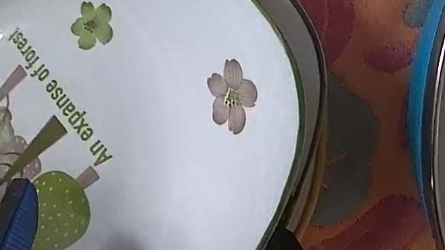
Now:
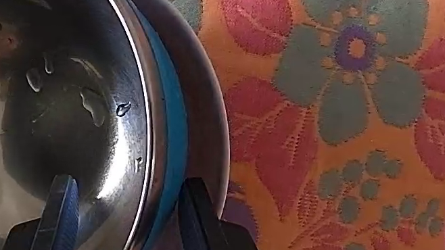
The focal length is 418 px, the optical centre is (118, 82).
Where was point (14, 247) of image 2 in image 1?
on the gripper
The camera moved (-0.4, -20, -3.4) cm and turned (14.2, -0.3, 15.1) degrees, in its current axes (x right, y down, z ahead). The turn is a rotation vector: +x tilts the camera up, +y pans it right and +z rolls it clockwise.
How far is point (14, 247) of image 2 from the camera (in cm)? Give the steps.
Same point in image 1: it moves with the camera, so can't triangulate
Depth ≈ 8.8 cm
